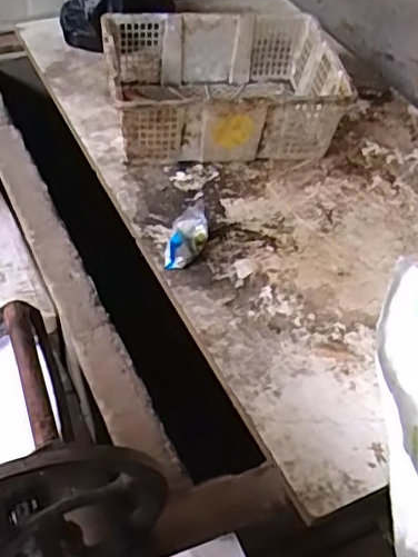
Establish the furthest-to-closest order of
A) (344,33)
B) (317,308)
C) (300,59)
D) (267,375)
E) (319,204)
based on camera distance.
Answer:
(344,33)
(300,59)
(319,204)
(317,308)
(267,375)

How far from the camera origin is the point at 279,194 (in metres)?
1.310

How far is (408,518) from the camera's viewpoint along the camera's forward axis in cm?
81.1

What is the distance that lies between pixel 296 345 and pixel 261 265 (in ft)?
0.602

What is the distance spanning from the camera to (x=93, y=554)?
2.259ft

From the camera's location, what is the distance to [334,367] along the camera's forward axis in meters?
1.021

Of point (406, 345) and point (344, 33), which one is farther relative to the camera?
point (344, 33)

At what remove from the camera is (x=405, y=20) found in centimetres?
152.3

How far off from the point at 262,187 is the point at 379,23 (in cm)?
59.9

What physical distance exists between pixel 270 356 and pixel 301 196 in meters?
0.401

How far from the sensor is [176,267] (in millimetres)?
1129

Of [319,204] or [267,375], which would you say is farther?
[319,204]

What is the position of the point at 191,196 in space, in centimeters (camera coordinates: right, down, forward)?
(-3.4, -16.0, 127.1)

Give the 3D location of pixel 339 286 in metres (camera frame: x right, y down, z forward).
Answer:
(0.227, 0.014, 1.147)

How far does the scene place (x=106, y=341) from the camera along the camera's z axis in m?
1.048

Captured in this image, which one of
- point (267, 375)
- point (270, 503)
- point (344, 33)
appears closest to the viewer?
point (270, 503)

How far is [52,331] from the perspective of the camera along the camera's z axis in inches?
42.41

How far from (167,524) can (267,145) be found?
782mm

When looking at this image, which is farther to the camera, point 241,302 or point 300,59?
point 300,59

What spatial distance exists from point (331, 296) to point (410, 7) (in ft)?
2.524

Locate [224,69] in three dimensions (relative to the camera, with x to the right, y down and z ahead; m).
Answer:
(0.035, -0.485, 1.519)

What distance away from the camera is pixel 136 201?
4.067ft

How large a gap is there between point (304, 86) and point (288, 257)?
0.515 m
